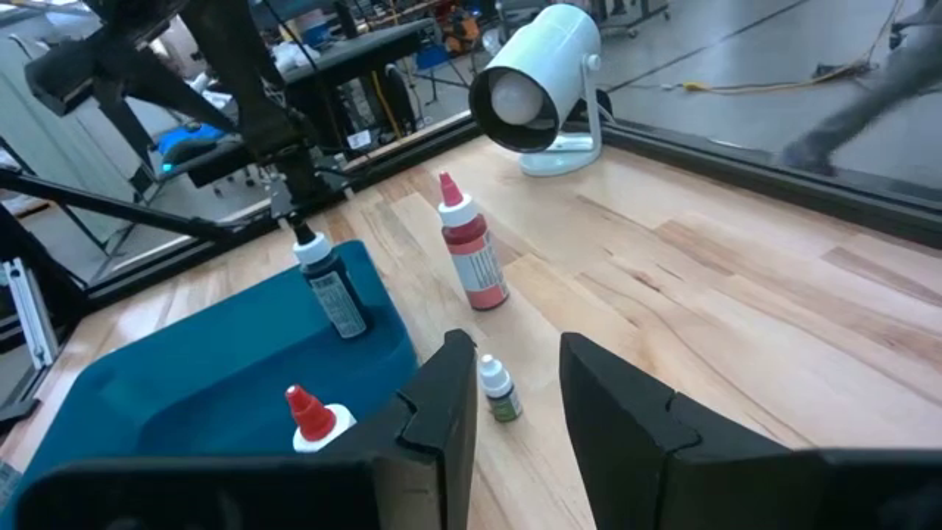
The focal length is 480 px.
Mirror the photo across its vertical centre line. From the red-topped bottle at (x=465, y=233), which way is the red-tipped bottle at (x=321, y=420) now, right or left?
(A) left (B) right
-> B
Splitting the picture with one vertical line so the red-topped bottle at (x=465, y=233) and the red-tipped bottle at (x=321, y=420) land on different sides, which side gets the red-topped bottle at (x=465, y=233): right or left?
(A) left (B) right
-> B
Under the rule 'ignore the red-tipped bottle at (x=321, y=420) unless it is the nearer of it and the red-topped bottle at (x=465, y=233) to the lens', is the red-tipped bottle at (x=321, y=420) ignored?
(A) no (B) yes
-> A
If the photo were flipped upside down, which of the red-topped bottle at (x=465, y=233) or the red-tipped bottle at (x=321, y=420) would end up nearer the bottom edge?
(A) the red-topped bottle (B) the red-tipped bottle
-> A
